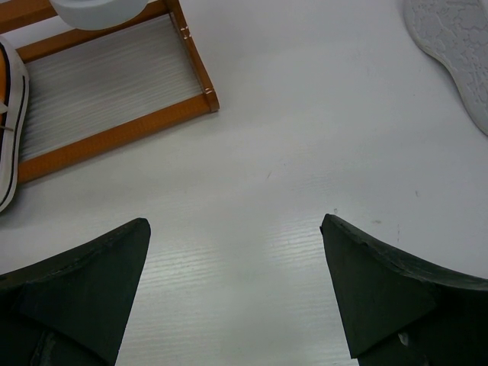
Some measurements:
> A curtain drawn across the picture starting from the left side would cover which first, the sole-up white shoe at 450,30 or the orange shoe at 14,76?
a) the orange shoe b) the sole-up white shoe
a)
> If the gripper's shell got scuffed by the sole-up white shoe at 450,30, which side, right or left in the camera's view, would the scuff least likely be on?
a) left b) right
a)
